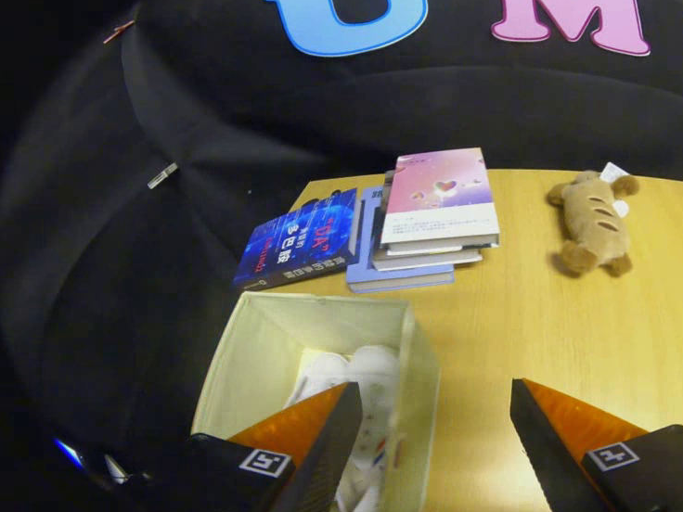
The table @ x=672, y=339 is at a depth of 20 cm.
The brown plush toy @ x=597, y=224 and the dark blue book @ x=300, y=242 are 48 cm apart.
Relative to the camera, the surface at x=415, y=141 is deeper than the pale cream storage box @ x=410, y=403 by 42 cm.
